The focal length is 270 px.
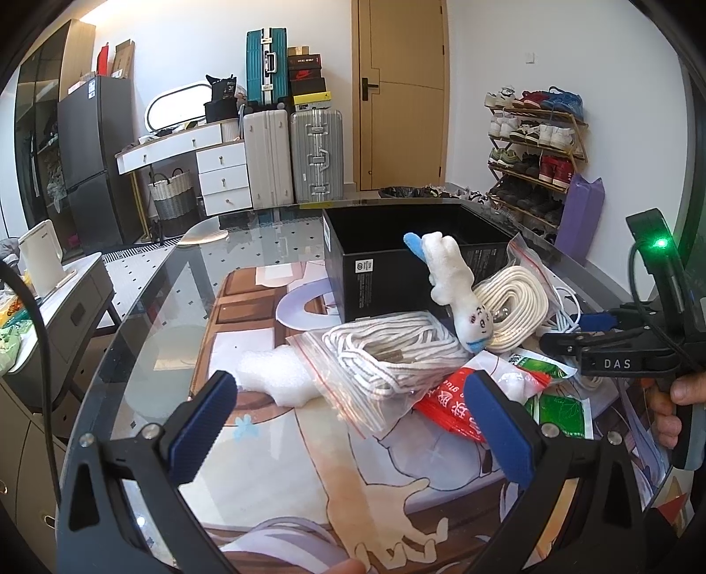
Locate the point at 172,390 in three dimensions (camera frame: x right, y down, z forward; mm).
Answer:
(-141, 77, 171)

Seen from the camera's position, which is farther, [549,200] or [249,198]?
[249,198]

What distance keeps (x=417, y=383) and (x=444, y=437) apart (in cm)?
4.4

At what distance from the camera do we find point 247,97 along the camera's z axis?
133.2 cm

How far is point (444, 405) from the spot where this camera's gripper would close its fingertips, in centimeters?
6.3

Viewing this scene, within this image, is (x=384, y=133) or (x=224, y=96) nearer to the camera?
(x=224, y=96)

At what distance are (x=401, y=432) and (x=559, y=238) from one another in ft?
4.90

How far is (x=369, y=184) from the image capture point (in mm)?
2319

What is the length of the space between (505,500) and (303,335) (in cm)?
16.5

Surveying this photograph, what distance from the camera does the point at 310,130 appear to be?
151.0 cm

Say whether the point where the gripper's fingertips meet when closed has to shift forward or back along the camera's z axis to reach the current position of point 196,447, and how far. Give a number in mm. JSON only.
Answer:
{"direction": "back", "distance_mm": 66}

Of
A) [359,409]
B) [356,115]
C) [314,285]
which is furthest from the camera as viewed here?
[356,115]

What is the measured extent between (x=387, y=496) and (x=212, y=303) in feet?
0.81

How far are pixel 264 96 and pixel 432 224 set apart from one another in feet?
5.60

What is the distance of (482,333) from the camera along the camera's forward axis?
17.0 centimetres

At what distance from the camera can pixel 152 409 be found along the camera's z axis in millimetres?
154

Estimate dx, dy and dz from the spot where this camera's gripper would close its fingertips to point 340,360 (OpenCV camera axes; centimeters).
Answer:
(-0.6, 0.3, 2.0)

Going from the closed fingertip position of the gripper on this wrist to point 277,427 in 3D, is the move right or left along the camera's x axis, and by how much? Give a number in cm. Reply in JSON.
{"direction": "left", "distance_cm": 4.7}

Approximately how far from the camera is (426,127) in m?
2.09

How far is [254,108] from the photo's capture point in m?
1.39

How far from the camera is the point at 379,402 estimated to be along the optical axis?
0.13 metres

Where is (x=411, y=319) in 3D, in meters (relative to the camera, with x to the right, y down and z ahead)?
(0.043, 0.019, 0.191)

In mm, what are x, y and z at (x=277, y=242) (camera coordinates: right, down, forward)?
(-111, -78, 398)

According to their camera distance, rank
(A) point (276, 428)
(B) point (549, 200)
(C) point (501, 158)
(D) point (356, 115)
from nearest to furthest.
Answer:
(A) point (276, 428) → (B) point (549, 200) → (C) point (501, 158) → (D) point (356, 115)

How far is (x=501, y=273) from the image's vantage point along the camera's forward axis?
0.20 meters

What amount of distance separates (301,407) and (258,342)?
7.6 centimetres
